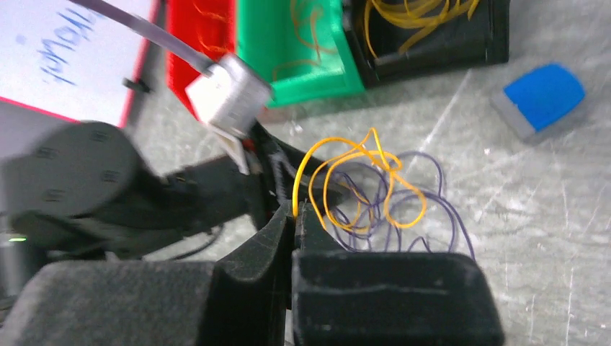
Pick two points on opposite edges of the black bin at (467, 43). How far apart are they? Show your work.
Real size ≈ 12.3 cm
Opposite edges: (349, 43), (508, 43)
Size in pixels = 508 - 349 = 159 px
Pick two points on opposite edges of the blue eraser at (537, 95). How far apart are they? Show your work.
Real size ≈ 4.2 cm
Opposite edges: (525, 75), (554, 121)
Size in pixels = √((554 - 525)² + (121 - 75)²) = 54 px
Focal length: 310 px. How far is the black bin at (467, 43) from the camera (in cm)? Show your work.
Distance = focal length × real size / size in pixels = 310 × 12.3 / 159 = 24.0 cm
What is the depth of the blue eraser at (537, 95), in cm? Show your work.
Distance = focal length × real size / size in pixels = 310 × 4.2 / 54 = 24.1 cm
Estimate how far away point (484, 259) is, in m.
0.271
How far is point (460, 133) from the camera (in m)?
0.285
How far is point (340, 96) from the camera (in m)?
0.351
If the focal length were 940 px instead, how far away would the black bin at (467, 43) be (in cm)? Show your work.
Distance = focal length × real size / size in pixels = 940 × 12.3 / 159 = 72.7 cm
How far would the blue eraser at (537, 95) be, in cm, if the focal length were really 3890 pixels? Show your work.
Distance = focal length × real size / size in pixels = 3890 × 4.2 / 54 = 302.6 cm
